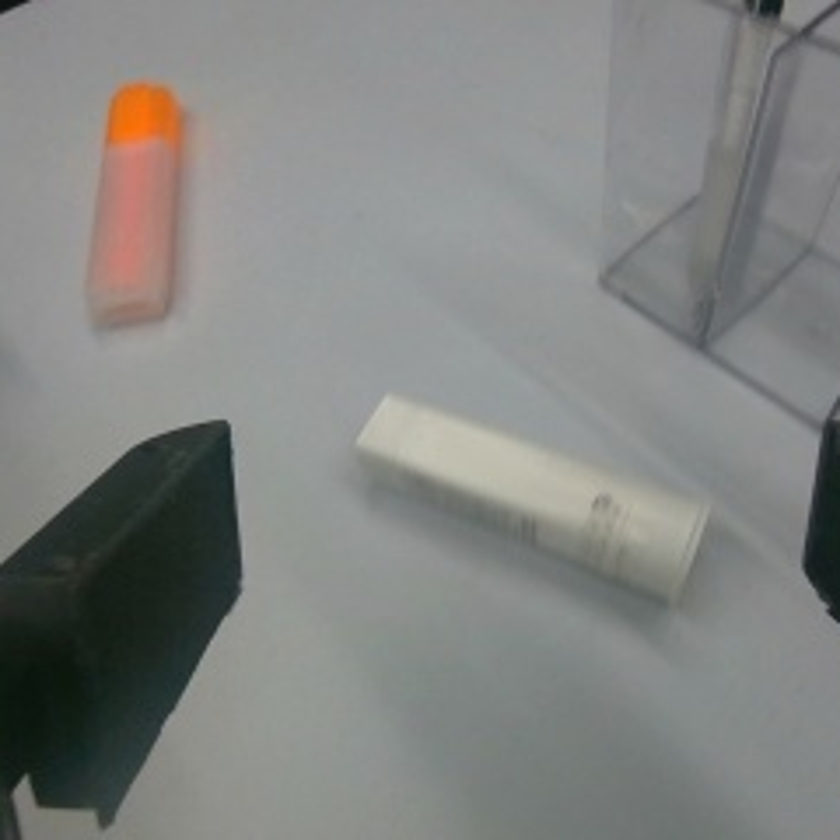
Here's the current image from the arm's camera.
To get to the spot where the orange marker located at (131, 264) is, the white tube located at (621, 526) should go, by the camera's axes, 14.6 cm to the left, 7.6 cm up and 7.7 cm forward.
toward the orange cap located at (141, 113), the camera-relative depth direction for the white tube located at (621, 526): farther
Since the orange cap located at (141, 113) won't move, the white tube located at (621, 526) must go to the left in the image to meet it.
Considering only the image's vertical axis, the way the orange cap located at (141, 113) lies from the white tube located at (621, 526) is up.
